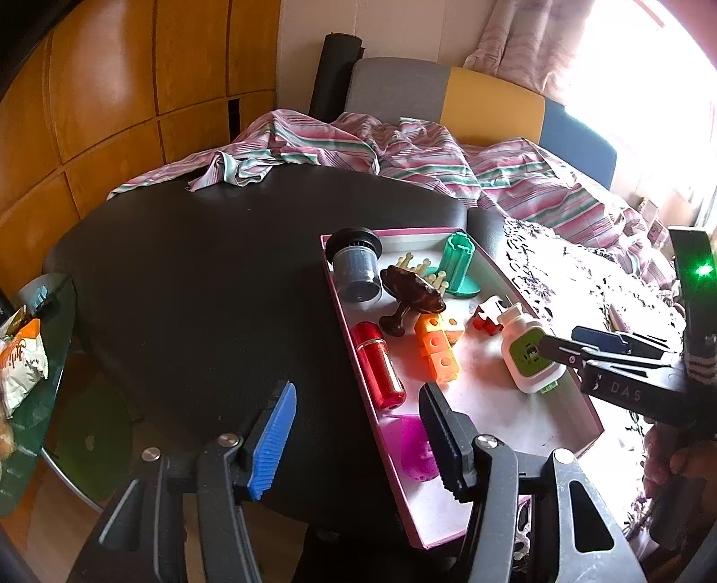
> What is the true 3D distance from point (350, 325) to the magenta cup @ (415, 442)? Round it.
Approximately 12 centimetres
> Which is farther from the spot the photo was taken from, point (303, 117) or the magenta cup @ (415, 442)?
Point (303, 117)
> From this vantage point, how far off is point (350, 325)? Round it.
Approximately 25 centimetres
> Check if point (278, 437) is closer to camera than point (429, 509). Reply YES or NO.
YES
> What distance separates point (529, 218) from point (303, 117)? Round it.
Approximately 67 centimetres
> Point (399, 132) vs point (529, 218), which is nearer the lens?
Point (529, 218)
